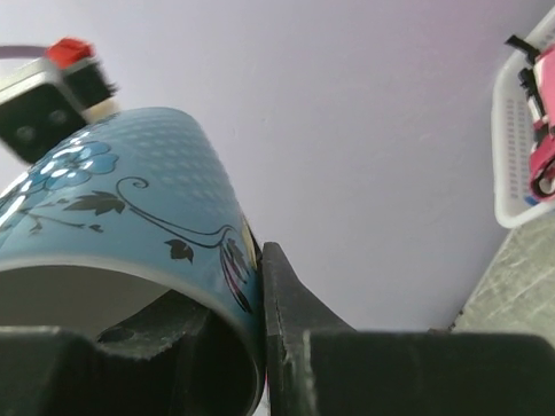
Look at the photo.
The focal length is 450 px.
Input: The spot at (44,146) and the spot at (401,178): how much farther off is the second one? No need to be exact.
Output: 20 inches.
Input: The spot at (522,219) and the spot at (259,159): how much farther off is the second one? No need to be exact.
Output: 9 inches.
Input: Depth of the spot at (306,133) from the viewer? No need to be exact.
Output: 28 inches.
